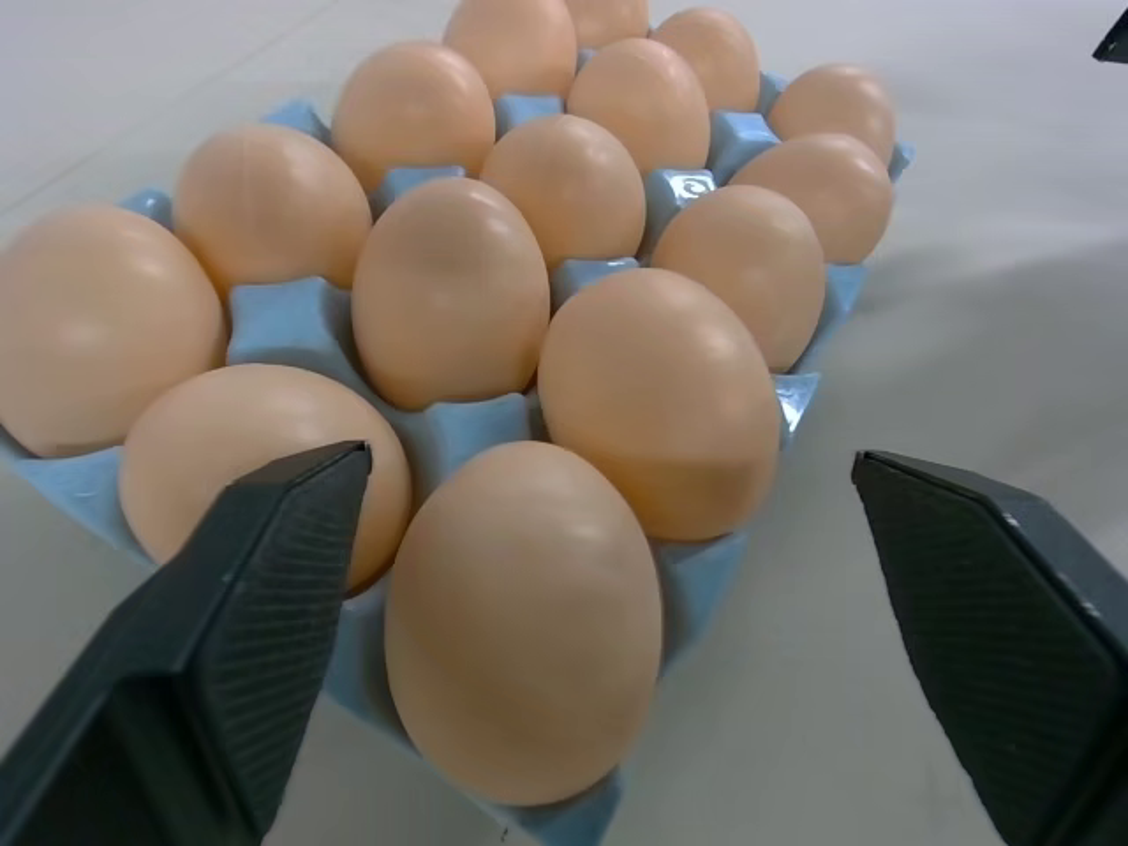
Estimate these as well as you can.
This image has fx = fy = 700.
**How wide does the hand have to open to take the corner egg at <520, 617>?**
Roughly 3.9 cm.

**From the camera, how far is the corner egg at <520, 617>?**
Roughly 8.7 cm.

